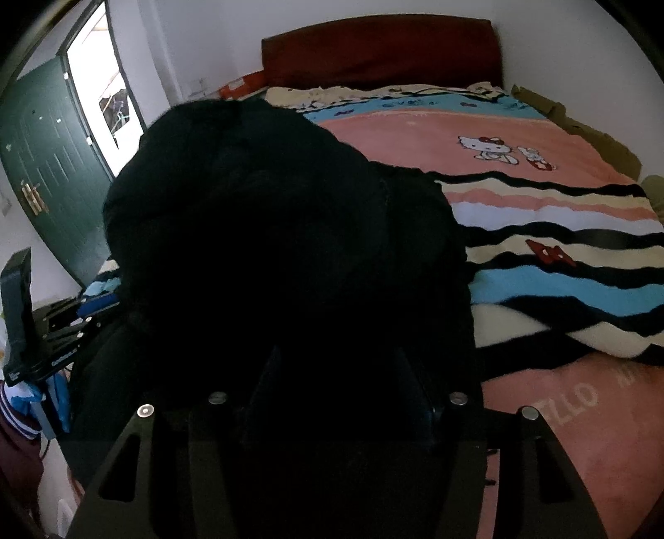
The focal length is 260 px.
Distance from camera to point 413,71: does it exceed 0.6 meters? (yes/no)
yes

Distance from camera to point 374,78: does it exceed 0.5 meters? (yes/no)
yes

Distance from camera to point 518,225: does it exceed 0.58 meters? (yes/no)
no

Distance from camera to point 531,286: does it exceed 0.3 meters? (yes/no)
no

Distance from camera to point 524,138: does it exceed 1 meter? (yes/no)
no

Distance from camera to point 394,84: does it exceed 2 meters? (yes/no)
no

